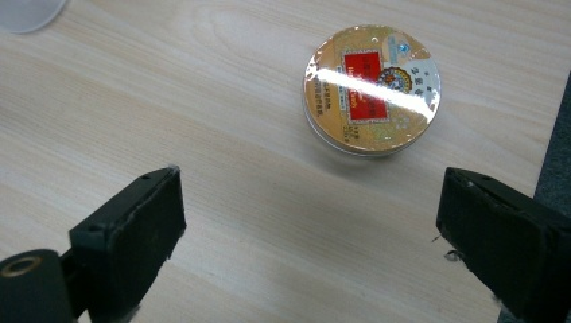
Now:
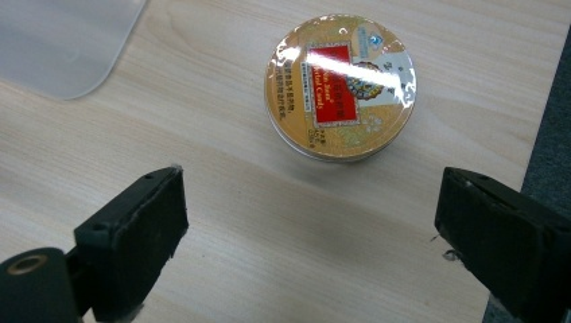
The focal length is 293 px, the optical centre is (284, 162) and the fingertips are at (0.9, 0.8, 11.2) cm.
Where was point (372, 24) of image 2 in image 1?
[400, 34]
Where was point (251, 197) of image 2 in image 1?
[285, 188]
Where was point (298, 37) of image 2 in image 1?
[333, 44]
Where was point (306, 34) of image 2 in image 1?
[341, 41]
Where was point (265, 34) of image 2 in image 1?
[300, 41]
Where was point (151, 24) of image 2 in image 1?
[196, 31]
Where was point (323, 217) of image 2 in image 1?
[353, 208]
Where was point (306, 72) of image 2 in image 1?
[341, 74]
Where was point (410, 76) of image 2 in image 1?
[435, 80]
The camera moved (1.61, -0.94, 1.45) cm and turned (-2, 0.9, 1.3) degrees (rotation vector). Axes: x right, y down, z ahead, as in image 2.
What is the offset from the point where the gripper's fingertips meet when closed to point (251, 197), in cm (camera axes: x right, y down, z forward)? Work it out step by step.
Match in image 1: (285, 188)
Lens distortion: small
Corrected for the turn = (285, 188) rotated by (2, -0.9, -1.3) degrees = (281, 178)
Disparity in x = 281 - 251 = 30 px
Pixels from centre = 281 - 284 = -3 px
Depth = (focal length * move right - pixels from centre * move ahead) / disparity = (293 * 1.61 - (-3) * 1.45) / 30 = (471.73 - (-4.35)) / 30 = 476.08 / 30 = 15.9 cm
Right of the camera = (x - centre x) * depth / focal length = (251 - 284) * 15.9 / 293 = -1.8 cm
Down from the camera = (y - centre y) * depth / focal length = (197 - 162) * 15.9 / 293 = 1.9 cm
From the fingertips = (right, down, depth) - fingertips = (-1.8, 1.9, 15.9) - (0.9, 0.8, 11.2) = (-2.7, 1.1, 4.7) cm
Is that point where the fingertips would close? no
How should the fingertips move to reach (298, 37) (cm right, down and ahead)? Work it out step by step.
Match in image 1: (333, 44)
Lens distortion: small
Corrected for the turn = (333, 44) rotated by (2, -0.9, -1.3) degrees = (326, 31)
Disparity in x = 326 - 298 = 28 px
Pixels from centre = 326 - 284 = 42 px
Depth = (focal length * move right - pixels from centre * move ahead) / disparity = (293 * 1.61 - 42 * 1.45) / 28 = (471.73 - 60.9) / 28 = 410.83 / 28 = 14.7 cm
Right of the camera = (x - centre x) * depth / focal length = (298 - 284) * 14.7 / 293 = 0.7 cm
Down from the camera = (y - centre y) * depth / focal length = (37 - 162) * 14.7 / 293 = -6.3 cm
From the fingertips = (right, down, depth) - fingertips = (0.7, -6.3, 14.7) - (0.9, 0.8, 11.2) = (-0.2, -7.1, 3.5) cm
Is that point where the fingertips would close? no
